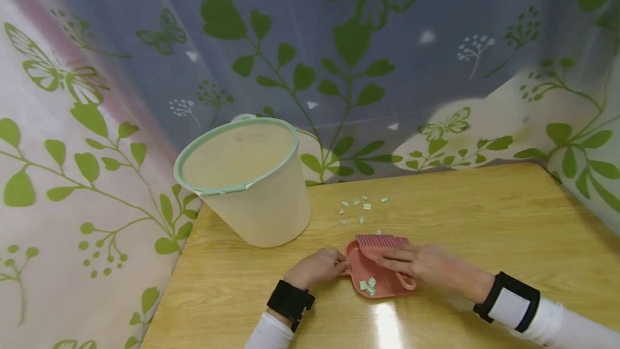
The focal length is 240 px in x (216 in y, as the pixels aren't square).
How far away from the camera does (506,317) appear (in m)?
0.335

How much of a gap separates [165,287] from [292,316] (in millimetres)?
373

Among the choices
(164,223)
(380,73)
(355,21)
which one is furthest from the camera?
(164,223)

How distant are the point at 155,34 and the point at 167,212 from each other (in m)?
0.453

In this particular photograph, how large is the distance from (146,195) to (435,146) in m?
0.731

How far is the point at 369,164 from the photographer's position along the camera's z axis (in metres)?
0.695

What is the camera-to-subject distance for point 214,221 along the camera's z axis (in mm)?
743

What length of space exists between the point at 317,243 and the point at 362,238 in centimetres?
12.0

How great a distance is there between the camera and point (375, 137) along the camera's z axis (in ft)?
2.002

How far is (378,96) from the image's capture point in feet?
1.709

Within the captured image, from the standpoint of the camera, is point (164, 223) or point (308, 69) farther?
point (164, 223)

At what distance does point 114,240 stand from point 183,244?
0.703 feet

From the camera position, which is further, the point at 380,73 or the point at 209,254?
the point at 209,254

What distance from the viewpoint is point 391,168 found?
27.61 inches

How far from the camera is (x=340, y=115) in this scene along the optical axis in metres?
0.566

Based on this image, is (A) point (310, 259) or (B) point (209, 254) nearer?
(A) point (310, 259)

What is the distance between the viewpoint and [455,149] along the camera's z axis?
64.0cm

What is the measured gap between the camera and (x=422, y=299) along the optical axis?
0.472 meters

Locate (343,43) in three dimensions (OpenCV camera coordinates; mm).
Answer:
(59, -262, 438)

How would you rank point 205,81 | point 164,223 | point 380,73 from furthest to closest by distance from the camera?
point 164,223 → point 205,81 → point 380,73

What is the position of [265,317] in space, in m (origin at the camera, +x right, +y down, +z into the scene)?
(-0.074, 0.268, 0.411)

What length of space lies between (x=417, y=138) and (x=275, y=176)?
0.385m

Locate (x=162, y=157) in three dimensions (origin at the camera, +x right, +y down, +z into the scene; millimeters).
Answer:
(-390, -51, 645)
